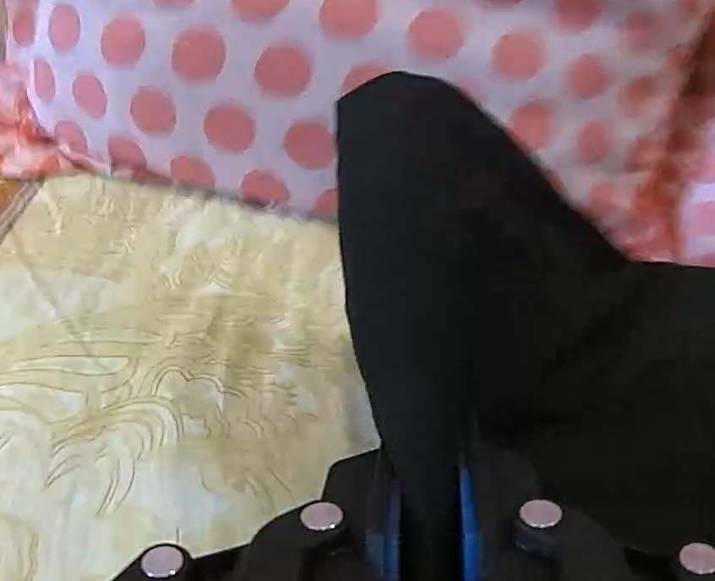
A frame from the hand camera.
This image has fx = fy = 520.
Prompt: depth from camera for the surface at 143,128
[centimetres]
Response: 25.8 cm.

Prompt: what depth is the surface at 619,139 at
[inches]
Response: 10.7 in.

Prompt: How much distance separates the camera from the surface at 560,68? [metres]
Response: 0.244 m.

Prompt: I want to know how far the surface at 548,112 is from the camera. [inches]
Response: 10.1 in.

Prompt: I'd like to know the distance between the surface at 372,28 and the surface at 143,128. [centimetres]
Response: 13.3 cm.

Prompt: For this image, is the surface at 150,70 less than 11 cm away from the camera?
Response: No.

